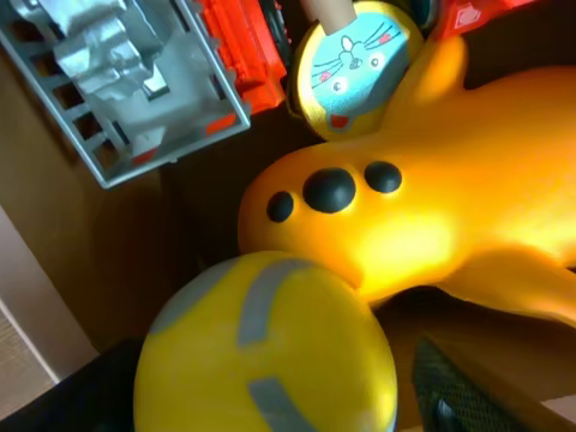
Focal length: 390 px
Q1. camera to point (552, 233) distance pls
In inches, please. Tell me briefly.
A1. Point (552, 233) is at a depth of 4.1 in.

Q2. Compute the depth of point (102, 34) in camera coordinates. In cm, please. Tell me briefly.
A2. The z-distance from the camera to point (102, 34) is 7.5 cm.

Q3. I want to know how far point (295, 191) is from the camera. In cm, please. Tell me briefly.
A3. Seen from the camera, point (295, 191) lies at a depth of 10.4 cm.

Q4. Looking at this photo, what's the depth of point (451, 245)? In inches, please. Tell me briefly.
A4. Point (451, 245) is at a depth of 4.2 in.

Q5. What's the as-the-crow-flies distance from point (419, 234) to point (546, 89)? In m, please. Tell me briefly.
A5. The distance separating point (419, 234) and point (546, 89) is roughly 0.056 m.

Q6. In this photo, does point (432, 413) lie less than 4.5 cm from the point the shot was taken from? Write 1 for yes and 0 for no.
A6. 0

